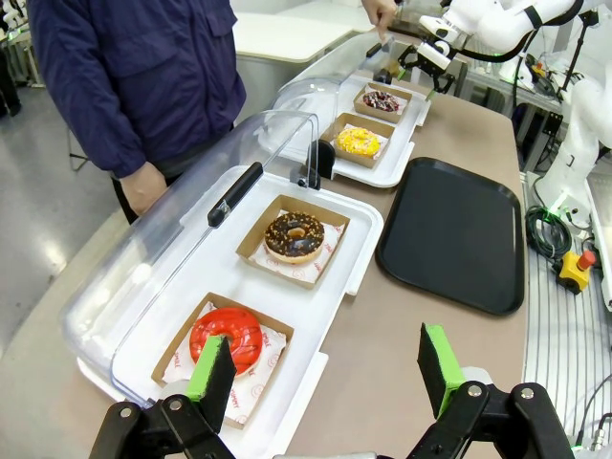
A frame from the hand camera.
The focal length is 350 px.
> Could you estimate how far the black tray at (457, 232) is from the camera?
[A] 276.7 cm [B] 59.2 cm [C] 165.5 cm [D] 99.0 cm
[B]
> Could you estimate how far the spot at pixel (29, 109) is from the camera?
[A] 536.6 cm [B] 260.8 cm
[B]
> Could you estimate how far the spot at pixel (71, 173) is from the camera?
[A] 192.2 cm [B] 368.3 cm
[A]
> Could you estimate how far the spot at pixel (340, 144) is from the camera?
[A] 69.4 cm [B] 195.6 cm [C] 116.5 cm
[A]
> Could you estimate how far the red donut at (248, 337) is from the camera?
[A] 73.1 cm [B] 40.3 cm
[B]
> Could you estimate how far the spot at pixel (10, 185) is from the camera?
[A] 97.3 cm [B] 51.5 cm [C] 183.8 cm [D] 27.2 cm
[C]
